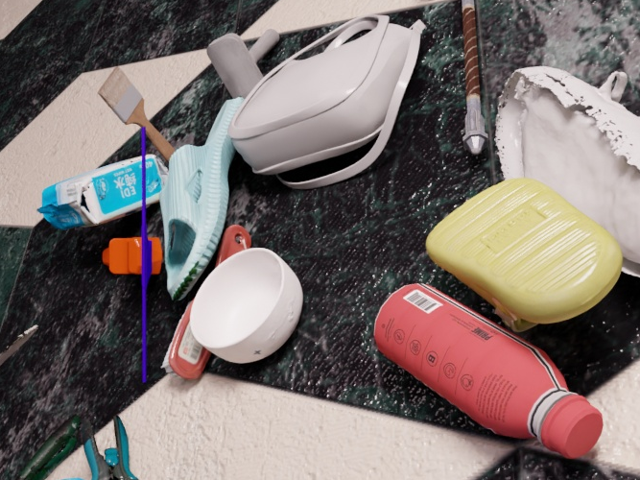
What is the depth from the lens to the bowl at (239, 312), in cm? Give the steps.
Opposite edges: (247, 248), (247, 363)
Physical size across the line of sight ~ 10.3 cm
Size in the image = 363 - 248 = 115 px
Focal length ~ 880 px
Depth = focal length * physical size / size in the image = 880 * 10.3 / 115 = 78.8 cm
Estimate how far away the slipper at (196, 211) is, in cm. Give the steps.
Opposite edges: (240, 97), (174, 299)
Physical size across the line of sight ~ 22.1 cm
Size in the image = sqrt((240 - 174)**2 + (299 - 97)**2) = 213 px
Depth = focal length * physical size / size in the image = 880 * 22.1 / 213 = 91.3 cm
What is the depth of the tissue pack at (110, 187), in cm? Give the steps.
Opposite edges: (41, 214), (167, 170)
Physical size across the line of sight ~ 15.5 cm
Size in the image = sqrt((167 - 41)**2 + (214 - 170)**2) = 133 px
Depth = focal length * physical size / size in the image = 880 * 15.5 / 133 = 102.6 cm
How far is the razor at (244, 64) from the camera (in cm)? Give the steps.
Opposite edges: (208, 44), (275, 44)
Physical size across the line of sight ~ 7.9 cm
Size in the image = 275 - 208 = 67 px
Depth = focal length * physical size / size in the image = 880 * 7.9 / 67 = 103.8 cm
